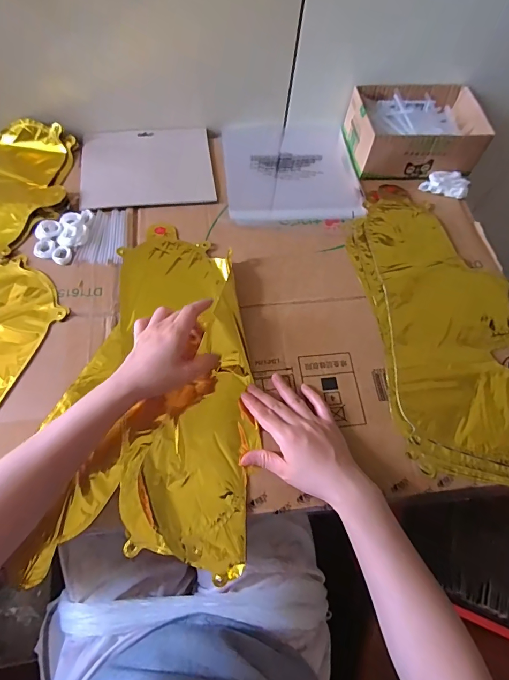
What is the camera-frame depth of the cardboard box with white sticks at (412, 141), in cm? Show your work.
Opposite edges: (342, 131), (495, 132)
True span across the line of sight ≈ 24.0 cm
Span in pixels = √((495 − 342)² + (132 − 131)²) = 153 px
Focal length ≈ 380 px
Distance from the camera = focal length × true span ÷ span in pixels = 380 × 24.0 ÷ 153 = 59.6 cm
